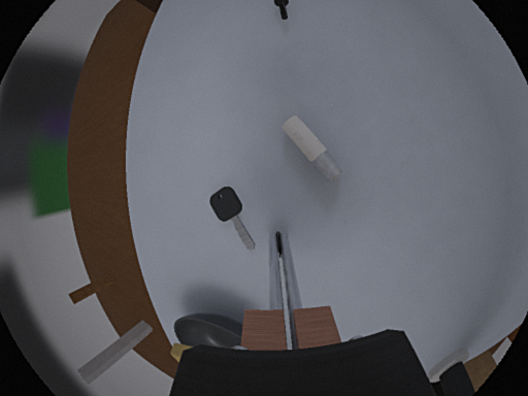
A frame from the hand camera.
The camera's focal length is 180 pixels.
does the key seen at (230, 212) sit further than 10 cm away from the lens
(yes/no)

Yes.

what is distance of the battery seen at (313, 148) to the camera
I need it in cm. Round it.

Roughly 11 cm.

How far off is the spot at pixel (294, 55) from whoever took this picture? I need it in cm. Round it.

Roughly 11 cm.

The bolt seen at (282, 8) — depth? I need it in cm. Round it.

Roughly 10 cm.

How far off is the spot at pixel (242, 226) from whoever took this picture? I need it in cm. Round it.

Roughly 15 cm.

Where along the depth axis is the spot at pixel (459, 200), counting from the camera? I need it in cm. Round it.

Roughly 9 cm.

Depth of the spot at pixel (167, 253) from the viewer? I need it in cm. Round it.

Roughly 18 cm.

